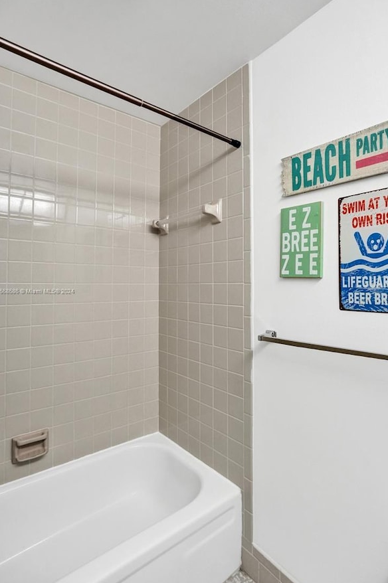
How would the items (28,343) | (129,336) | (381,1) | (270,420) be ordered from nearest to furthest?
(381,1) < (270,420) < (28,343) < (129,336)

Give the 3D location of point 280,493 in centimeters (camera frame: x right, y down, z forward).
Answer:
(36, 84, 131)

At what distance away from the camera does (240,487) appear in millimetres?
1482

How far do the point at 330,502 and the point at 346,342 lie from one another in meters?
0.59

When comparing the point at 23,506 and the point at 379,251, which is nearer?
the point at 379,251

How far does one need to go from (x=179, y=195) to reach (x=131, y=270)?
54 centimetres

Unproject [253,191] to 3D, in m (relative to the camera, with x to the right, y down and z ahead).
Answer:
(0.27, -0.45, 1.42)

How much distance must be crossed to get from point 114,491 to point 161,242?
4.88 ft

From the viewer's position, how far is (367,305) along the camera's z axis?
40.5 inches

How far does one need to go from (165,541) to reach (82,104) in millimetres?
2095

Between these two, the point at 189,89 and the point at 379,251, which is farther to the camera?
the point at 189,89

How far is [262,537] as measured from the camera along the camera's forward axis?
1.38 meters

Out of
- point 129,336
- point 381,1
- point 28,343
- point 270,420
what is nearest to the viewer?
point 381,1

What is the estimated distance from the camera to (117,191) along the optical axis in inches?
74.1

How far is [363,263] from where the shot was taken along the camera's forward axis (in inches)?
40.7

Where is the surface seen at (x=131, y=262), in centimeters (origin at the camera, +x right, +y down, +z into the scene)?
(-38, -18, 194)

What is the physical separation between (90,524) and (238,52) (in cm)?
238

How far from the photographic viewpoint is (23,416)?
5.16ft

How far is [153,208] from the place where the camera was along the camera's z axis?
2.04 m

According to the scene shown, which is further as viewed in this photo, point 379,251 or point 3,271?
point 3,271

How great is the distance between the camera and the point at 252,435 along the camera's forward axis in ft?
4.67

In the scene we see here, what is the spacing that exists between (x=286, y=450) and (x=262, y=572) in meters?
0.59

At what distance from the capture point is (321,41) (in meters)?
1.15
